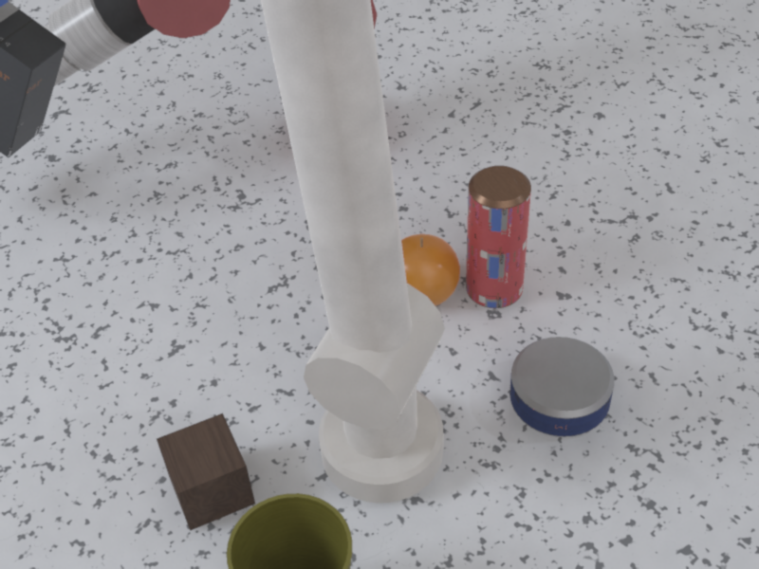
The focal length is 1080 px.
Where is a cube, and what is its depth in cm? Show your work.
Location: (207, 471)
Edge pixels: (190, 426), (225, 516)
Apparent span = sqrt((225 - 190)**2 + (516 - 426)**2) = 97 px
Physical span ~ 7.7 cm
Distance from the camera = focal length * physical span / apparent span = 1080 * 7.7 / 97 = 85.7 cm
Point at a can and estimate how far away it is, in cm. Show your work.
Location: (497, 235)
Edge pixels: (467, 235), (526, 237)
Apparent span = sqrt((526 - 467)**2 + (237 - 235)**2) = 59 px
Physical span ~ 5.1 cm
Distance from the camera = focal length * physical span / apparent span = 1080 * 5.1 / 59 = 93.4 cm
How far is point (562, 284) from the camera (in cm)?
100.9
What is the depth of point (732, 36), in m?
1.261
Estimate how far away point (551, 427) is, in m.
0.881
